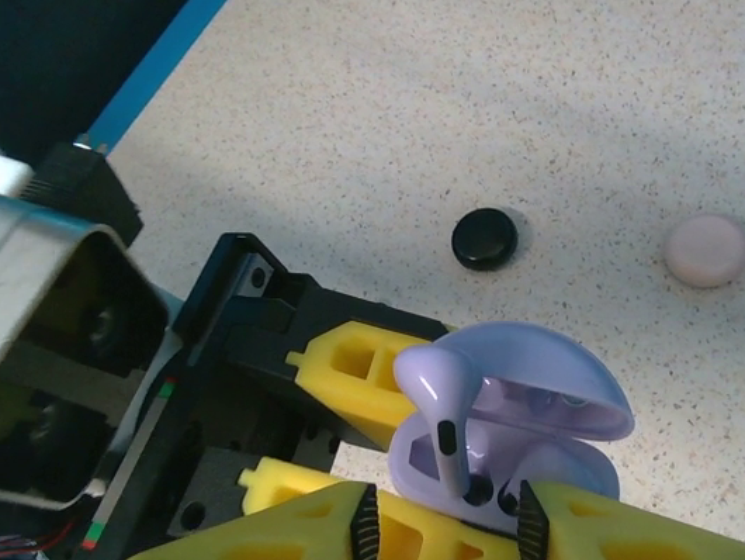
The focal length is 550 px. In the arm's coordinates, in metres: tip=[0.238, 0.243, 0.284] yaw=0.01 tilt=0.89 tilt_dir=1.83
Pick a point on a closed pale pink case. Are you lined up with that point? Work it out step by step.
Closed pale pink case: pixel (707, 252)
Where the gripper would land, going straight down: (485, 513)
Error right in the image: about 0.099 m
Error up in the image: about 0.159 m
Image right, in the arm's axes = (cos(yaw), sin(yaw)) = (cos(0.01), sin(0.01)) = (1.000, 0.010)
Image up, in the arm's axes = (-sin(yaw), cos(yaw)) = (-0.010, 1.000)
Move = error right * image right + error up * image up = 0.099 * (1.000, 0.010) + 0.159 * (-0.010, 1.000) = (0.097, 0.160) m
New position = tip + move = (0.238, 0.243) + (0.097, 0.160) = (0.335, 0.403) m
Distance to move = sqrt(0.097^2 + 0.160^2) = 0.187 m
Lined up (within 0.02 m)? 0.187 >= 0.02, so no
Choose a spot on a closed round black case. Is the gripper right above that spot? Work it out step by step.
Closed round black case: pixel (482, 237)
Where the gripper would land, going straight down: (485, 513)
Error right in the image: about -0.047 m
Error up in the image: about 0.195 m
Image right, in the arm's axes = (cos(yaw), sin(yaw)) = (cos(0.01), sin(0.01)) = (1.000, 0.010)
Image up, in the arm's axes = (-sin(yaw), cos(yaw)) = (-0.010, 1.000)
Move = error right * image right + error up * image up = -0.047 * (1.000, 0.010) + 0.195 * (-0.010, 1.000) = (-0.049, 0.195) m
New position = tip + move = (0.238, 0.243) + (-0.049, 0.195) = (0.189, 0.438) m
Distance to move = sqrt((-0.049)^2 + 0.195^2) = 0.201 m
Lined up (within 0.02 m)? 0.201 >= 0.02, so no
